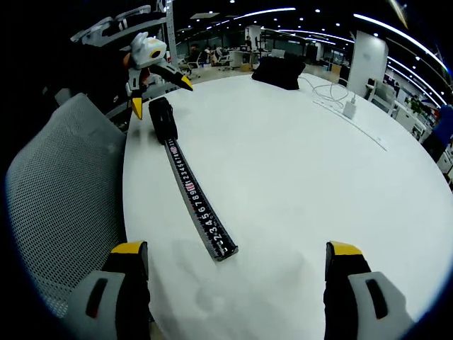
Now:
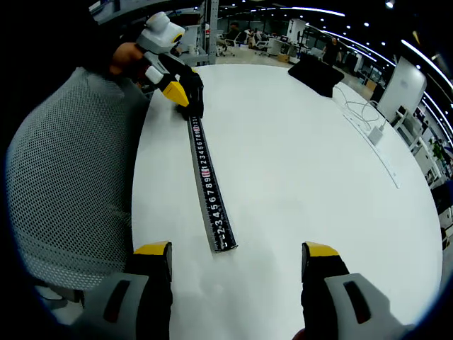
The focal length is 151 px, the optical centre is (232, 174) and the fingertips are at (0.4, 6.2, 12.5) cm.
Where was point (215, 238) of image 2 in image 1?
[213, 245]
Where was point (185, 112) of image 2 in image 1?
[160, 136]
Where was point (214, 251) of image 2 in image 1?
[215, 257]
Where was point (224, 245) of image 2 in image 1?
[224, 250]
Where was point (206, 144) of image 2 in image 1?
[185, 161]
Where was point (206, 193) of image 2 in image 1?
[194, 205]
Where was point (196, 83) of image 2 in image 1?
[164, 107]
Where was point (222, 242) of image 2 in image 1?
[221, 248]
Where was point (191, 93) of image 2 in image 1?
[161, 117]
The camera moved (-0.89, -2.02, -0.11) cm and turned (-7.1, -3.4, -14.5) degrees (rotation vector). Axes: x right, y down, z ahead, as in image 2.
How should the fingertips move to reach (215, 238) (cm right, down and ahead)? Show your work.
In image 1: (213, 245)
Lens distortion: small
With the camera's turn undone = (213, 245) rotated by (7.1, 3.4, 14.5) degrees = (209, 218)
Shift in y = 218 − 238 = -20 px
Pixels from centre = 218 − 174 = 44 px
Depth = (focal length × move down − pixels from centre × move ahead) ÷ shift = (151 × (-2.02) − 44 × (-0.11)) ÷ (-20) = (-305.02 − (-4.84)) ÷ (-20) = -300.18 ÷ (-20) = 15.0 cm
Right of the camera ≈ -1.8 cm
Down from the camera ≈ 6.9 cm
Offset = (right, down, depth) − fingertips = (-1.8, 6.9, 15.0) − (0.4, 6.2, 12.5) = (-2.2, 0.7, 2.5) cm
Between the fingers? no
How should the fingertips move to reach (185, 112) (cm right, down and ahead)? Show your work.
In image 1: (160, 136)
Lens distortion: small
With the camera's turn undone = (160, 136) rotated by (7.1, 3.4, 14.5) degrees = (182, 100)
Shift in y = 100 − 112 = -12 px
Pixels from centre = 100 − 174 = -74 px
Depth = (focal length × move down − pixels from centre × move ahead) ÷ shift = (151 × (-2.02) − (-74) × (-0.11)) ÷ (-12) = (-305.02 − 8.14) ÷ (-12) = -313.16 ÷ (-12) = 26.1 cm
Right of the camera ≈ -8.8 cm
Down from the camera ≈ -11.8 cm
Offset = (right, down, depth) − fingertips = (-8.8, -11.8, 26.1) − (0.4, 6.2, 12.5) = (-9.2, -18.0, 13.6) cm
Between the fingers? no
